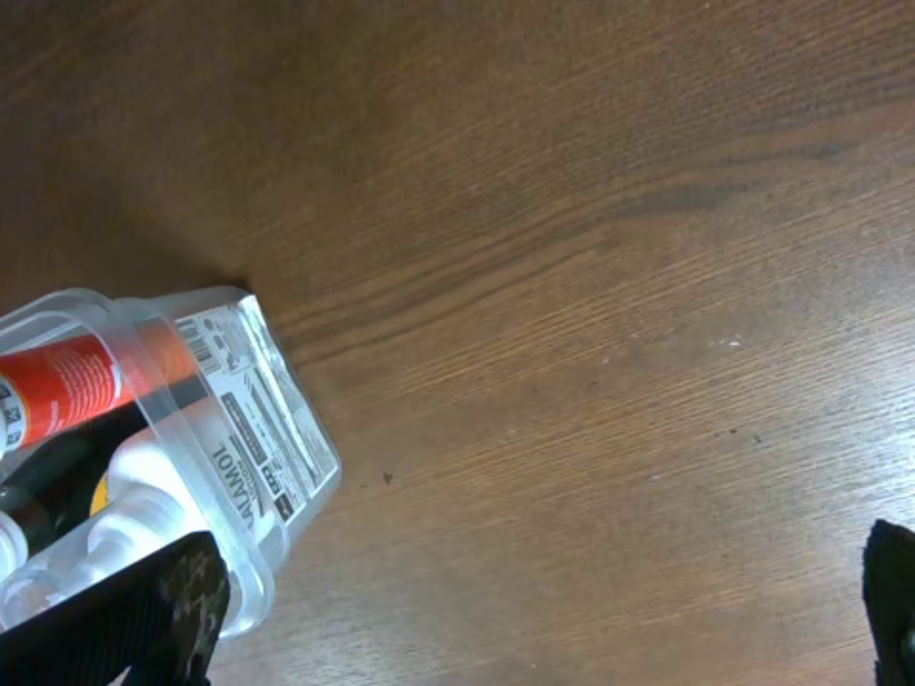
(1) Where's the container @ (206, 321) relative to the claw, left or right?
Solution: left
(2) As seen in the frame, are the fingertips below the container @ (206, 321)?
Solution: yes
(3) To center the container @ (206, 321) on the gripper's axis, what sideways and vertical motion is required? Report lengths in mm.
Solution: 129 millimeters left, then 26 millimeters down
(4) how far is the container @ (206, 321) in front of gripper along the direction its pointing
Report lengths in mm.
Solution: 159 millimeters
